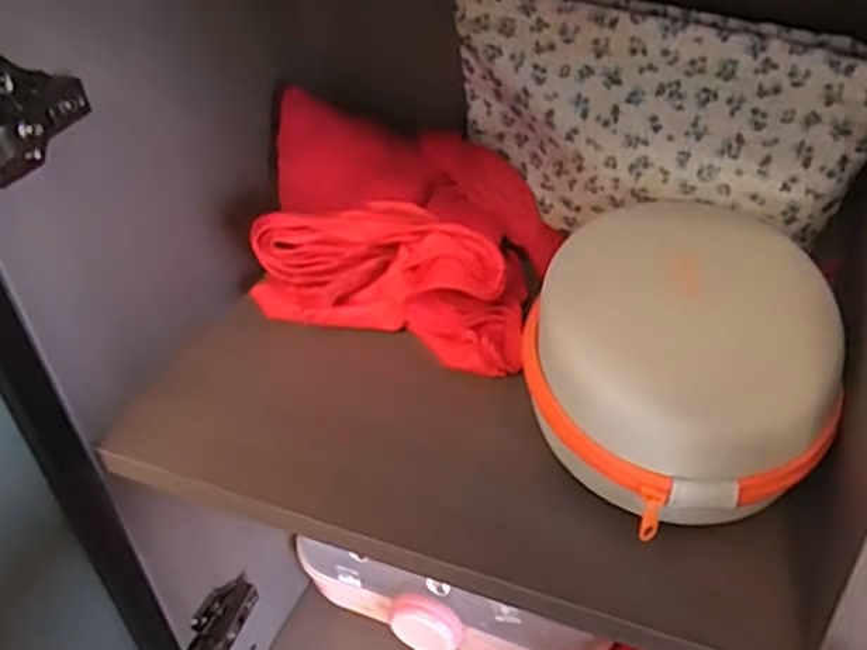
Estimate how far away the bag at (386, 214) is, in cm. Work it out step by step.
Opposite edges: (276, 165), (561, 243)
Physical span ~ 18.6 cm
Span in pixels = sqrt((561 - 276)**2 + (243 - 165)**2) = 295 px
Focal length ~ 800 px
Distance from the camera = focal length * physical span / span in pixels = 800 * 18.6 / 295 = 50.4 cm
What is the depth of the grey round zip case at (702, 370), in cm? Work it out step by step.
Opposite edges: (648, 203), (648, 540)
Physical span ~ 17.1 cm
Span in pixels = 540 - 203 = 337 px
Distance from the camera = focal length * physical span / span in pixels = 800 * 17.1 / 337 = 40.6 cm
